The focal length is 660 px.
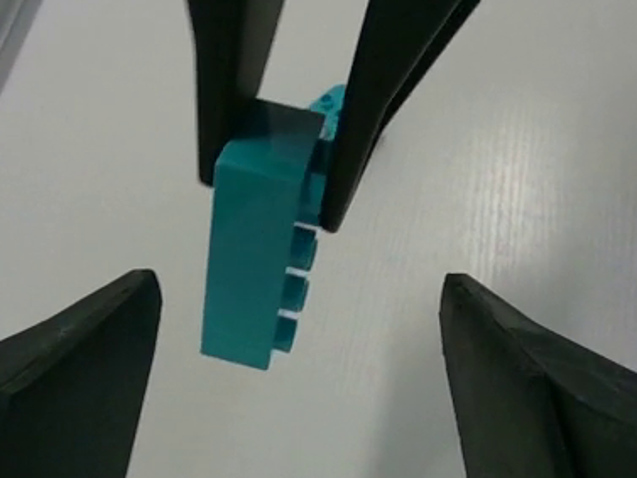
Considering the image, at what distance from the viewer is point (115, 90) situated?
1.734 ft

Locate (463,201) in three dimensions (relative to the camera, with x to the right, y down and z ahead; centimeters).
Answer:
(9.2, -2.4, 41.8)

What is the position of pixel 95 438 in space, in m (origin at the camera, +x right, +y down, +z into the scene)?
(-0.038, 0.034, 0.113)

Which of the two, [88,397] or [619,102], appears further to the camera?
[619,102]

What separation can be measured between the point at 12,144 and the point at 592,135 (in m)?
0.441

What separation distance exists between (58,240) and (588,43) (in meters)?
0.400

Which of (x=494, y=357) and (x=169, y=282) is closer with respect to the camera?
(x=494, y=357)

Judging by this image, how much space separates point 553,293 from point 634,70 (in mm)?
162

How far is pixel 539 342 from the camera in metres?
0.100

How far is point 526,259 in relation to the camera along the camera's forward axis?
15.56 inches

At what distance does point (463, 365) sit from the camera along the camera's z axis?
0.410 feet

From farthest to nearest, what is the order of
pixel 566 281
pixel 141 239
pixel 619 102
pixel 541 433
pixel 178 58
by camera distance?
pixel 178 58 > pixel 141 239 > pixel 619 102 > pixel 566 281 > pixel 541 433

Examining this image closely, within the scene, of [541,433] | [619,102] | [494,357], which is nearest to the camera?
[541,433]

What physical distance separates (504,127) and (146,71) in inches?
11.21

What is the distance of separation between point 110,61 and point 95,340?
47.9 centimetres

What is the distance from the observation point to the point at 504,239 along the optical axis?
1.322ft

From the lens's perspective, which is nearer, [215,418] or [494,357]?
[494,357]

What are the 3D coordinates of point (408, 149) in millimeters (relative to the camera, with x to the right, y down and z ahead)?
(60, -60, 442)

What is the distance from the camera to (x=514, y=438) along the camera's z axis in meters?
0.091

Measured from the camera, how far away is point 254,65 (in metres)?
0.148

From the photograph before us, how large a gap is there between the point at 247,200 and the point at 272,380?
282 mm

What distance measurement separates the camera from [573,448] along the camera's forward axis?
0.069m

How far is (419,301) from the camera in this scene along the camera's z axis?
15.84 inches
